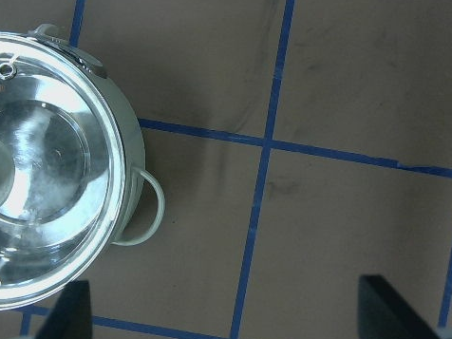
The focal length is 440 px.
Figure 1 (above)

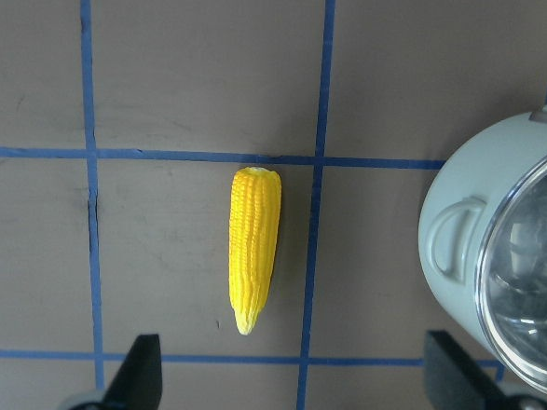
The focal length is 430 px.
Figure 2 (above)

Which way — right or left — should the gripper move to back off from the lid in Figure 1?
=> Right.
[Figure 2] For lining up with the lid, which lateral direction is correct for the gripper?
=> Right.
